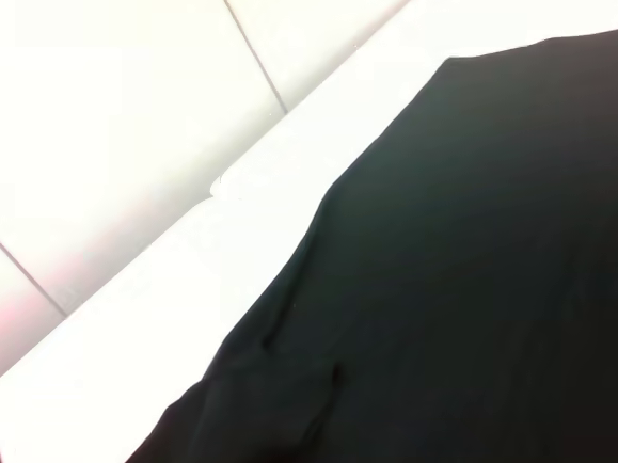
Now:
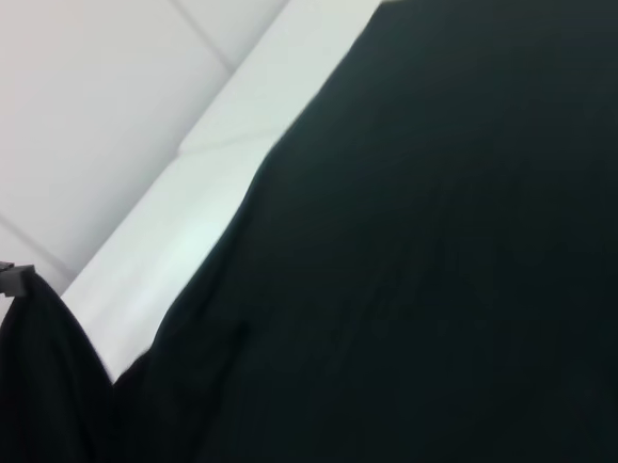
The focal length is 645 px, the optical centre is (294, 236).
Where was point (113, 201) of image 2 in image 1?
[125, 230]
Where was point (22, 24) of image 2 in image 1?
[65, 9]
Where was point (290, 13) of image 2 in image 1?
[369, 56]
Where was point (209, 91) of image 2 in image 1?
[259, 123]
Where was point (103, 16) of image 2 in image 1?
[159, 18]
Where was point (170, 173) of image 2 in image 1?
[199, 216]
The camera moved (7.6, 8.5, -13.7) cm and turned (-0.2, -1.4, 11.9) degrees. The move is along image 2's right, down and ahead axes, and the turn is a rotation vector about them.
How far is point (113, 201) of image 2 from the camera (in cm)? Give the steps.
In image 1: (125, 230)
Lens distortion: small
Without the rotation = (125, 230) rotated by (0.2, 1.4, -11.9) degrees = (144, 261)
Disparity in y = 261 − 201 = 60 px
Pixels from centre = 261 − 236 = 25 px
Depth = (focal length × move down − pixels from centre × move ahead) / disparity = (645 × 8.5 − 25 × (-13.7)) / 60 = (5482.5 − (-342.5)) / 60 = 5825 / 60 = 97.1 cm
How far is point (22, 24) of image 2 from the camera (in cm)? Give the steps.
In image 1: (65, 9)
Lens distortion: small
Without the rotation = (65, 9) rotated by (0.2, 1.4, -11.9) degrees = (41, 59)
Disparity in y = 59 − 24 = 35 px
Pixels from centre = 59 − 236 = -177 px
Depth = (focal length × move down − pixels from centre × move ahead) / disparity = (645 × 8.5 − (-177) × (-13.7)) / 35 = (5482.5 − 2424.9) / 35 = 3057.6 / 35 = 87.4 cm
